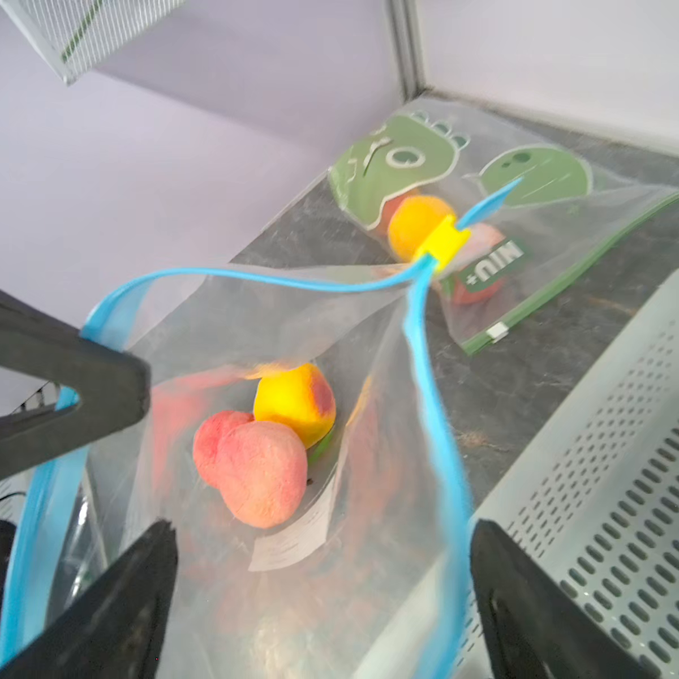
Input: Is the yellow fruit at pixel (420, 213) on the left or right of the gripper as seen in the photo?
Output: I'd say right.
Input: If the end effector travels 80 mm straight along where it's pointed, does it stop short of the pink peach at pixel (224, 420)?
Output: Yes
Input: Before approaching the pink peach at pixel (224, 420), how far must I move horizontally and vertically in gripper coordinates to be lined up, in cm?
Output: The in-plane displacement from the gripper axis to the pink peach at pixel (224, 420) amounts to 8.6 cm left and 12.8 cm down.
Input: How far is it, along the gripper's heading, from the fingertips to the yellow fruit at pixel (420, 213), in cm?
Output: 34.5 cm in the pointing direction.
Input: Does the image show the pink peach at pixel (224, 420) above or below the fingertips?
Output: The pink peach at pixel (224, 420) appears above the fingertips in the image.
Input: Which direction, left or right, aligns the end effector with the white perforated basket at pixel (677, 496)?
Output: The white perforated basket at pixel (677, 496)? right.
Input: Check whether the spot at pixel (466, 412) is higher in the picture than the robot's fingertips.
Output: Yes.
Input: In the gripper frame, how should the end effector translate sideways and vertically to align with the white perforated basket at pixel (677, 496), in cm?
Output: The gripper should go 24.2 cm right and 12.3 cm down.
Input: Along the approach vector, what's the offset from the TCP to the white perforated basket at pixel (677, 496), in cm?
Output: Something like 12.4 cm.
